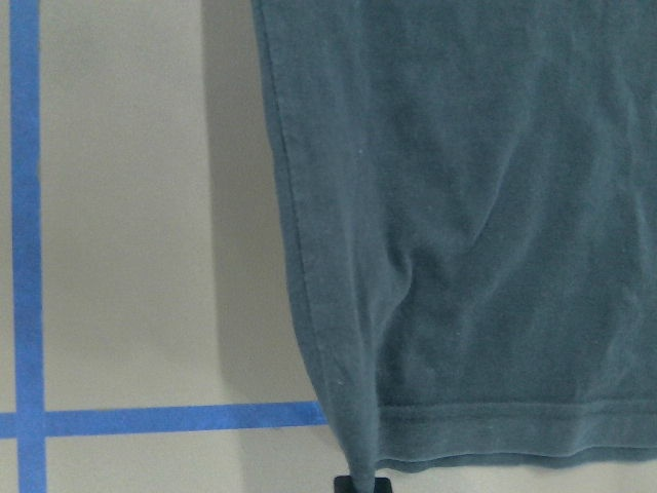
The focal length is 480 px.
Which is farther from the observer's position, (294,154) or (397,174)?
(397,174)

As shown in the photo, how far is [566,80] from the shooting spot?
199mm

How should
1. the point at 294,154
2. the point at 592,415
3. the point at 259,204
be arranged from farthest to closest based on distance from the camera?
the point at 592,415
the point at 259,204
the point at 294,154

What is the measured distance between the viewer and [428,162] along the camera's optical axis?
0.19 m

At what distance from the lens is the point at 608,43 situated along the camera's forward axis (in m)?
0.20

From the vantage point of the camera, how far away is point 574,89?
7.86 inches

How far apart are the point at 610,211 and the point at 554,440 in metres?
0.10

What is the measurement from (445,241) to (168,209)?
11.0 centimetres

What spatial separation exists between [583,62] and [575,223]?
6.8 cm

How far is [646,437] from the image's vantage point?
0.701 ft

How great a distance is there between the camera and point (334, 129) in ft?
0.56

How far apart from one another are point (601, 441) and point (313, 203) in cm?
16.8

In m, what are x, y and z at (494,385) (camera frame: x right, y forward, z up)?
(0.070, 0.201, -0.057)

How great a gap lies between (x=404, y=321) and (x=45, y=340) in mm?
138

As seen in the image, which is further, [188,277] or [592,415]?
[592,415]

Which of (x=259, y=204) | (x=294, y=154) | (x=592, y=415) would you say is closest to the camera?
(x=294, y=154)

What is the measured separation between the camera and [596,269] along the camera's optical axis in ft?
0.67

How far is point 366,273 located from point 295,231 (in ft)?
0.12

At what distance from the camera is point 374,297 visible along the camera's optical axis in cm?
18.2

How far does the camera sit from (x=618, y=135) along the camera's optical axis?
8.00 inches

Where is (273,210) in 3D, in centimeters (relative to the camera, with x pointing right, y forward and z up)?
(-2.2, 18.7, 1.5)

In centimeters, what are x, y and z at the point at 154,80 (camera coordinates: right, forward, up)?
(-6.5, 17.9, 6.3)

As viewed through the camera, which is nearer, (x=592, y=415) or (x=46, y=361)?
(x=46, y=361)
